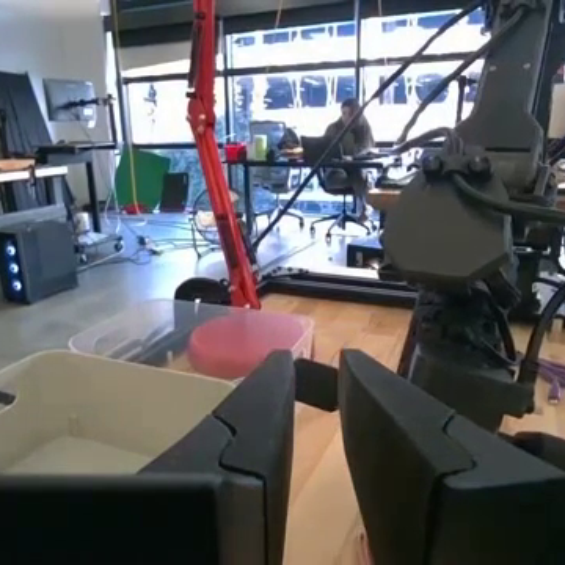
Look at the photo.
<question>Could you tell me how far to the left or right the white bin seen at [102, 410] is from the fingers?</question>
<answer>left: 6.0 in</answer>
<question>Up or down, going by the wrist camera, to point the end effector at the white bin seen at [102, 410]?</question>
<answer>down</answer>
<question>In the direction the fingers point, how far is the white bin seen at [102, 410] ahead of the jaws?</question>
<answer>~10.4 in</answer>
